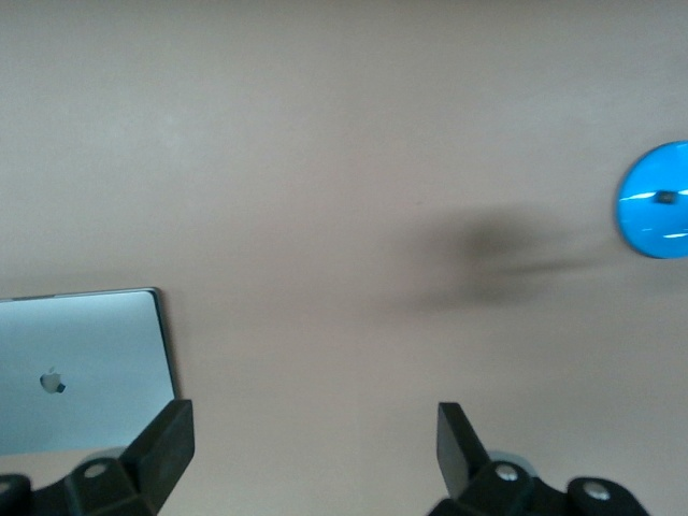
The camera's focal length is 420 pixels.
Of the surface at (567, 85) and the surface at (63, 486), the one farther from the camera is the surface at (567, 85).
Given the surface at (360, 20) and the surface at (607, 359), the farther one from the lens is the surface at (607, 359).
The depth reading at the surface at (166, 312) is 52 cm.
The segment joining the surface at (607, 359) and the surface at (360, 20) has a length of 52 cm.
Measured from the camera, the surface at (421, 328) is 53 cm away.
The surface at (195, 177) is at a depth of 49 cm.
